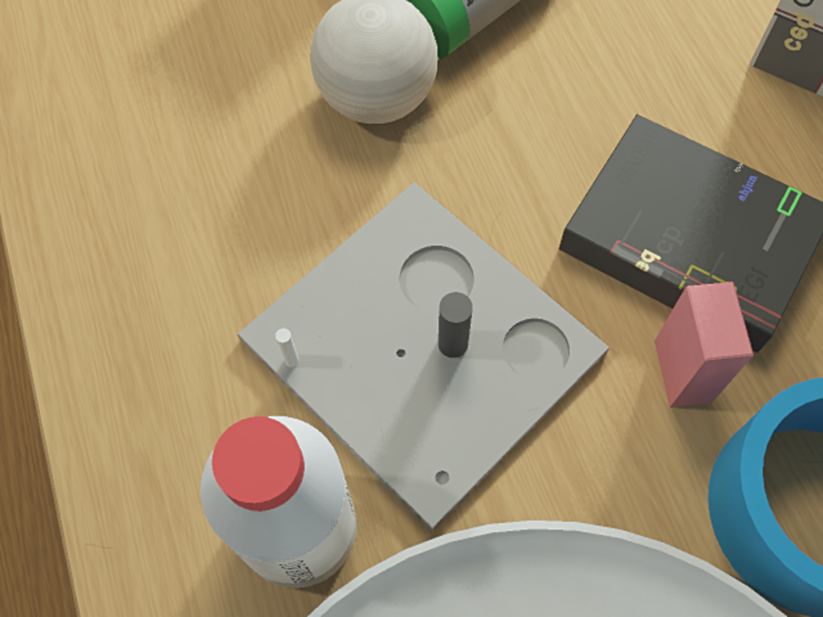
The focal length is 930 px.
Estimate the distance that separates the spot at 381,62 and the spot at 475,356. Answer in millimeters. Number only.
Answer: 151
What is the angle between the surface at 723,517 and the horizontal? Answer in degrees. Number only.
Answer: 90
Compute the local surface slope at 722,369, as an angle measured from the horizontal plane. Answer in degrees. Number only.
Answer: 90
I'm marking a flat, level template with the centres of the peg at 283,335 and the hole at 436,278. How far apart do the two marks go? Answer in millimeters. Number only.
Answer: 82
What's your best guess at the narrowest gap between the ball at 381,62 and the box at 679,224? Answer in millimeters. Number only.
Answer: 98
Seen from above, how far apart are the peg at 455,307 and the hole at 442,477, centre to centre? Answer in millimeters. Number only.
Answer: 66
